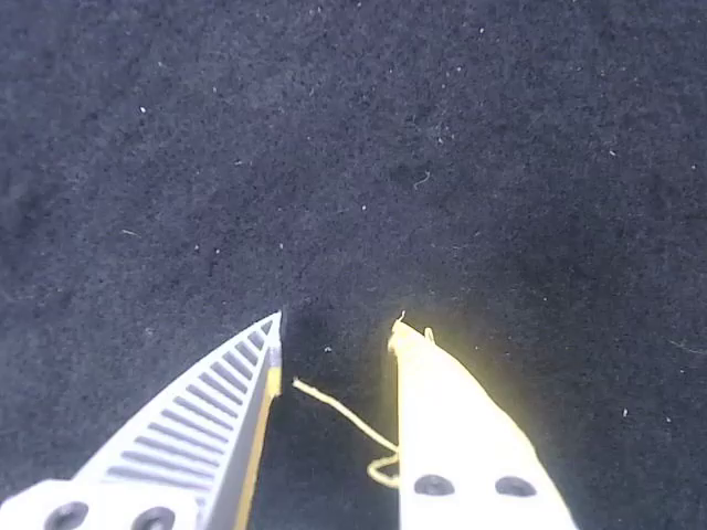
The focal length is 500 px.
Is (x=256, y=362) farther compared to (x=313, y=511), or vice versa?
(x=313, y=511)

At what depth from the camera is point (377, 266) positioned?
0.14m

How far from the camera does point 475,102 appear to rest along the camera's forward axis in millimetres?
144

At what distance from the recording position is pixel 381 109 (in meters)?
0.14

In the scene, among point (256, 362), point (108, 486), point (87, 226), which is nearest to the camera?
point (108, 486)

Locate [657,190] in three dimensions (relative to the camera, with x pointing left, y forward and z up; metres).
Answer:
(-0.094, 0.149, 0.020)

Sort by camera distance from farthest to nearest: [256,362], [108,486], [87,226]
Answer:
[87,226] → [256,362] → [108,486]

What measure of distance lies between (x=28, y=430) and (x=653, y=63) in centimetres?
20.1

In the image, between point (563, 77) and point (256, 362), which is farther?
point (563, 77)

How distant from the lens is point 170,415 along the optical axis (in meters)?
0.09

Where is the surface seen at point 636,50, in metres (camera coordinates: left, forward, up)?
(-0.089, 0.151, 0.062)

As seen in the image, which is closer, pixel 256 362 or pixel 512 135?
pixel 256 362

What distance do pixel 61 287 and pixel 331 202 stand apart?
0.238ft

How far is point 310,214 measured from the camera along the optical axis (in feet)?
0.45

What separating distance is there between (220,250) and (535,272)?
0.288 ft

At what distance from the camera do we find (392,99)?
14.1cm

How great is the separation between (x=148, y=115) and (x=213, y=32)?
0.094 ft

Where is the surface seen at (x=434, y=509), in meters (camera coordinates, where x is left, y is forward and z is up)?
(-0.014, 0.073, -0.036)

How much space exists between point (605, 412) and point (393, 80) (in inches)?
4.38

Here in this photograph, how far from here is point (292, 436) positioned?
0.13m

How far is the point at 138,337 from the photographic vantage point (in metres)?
0.13

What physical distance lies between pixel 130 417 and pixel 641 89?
0.17m

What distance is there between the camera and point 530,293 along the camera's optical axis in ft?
0.47
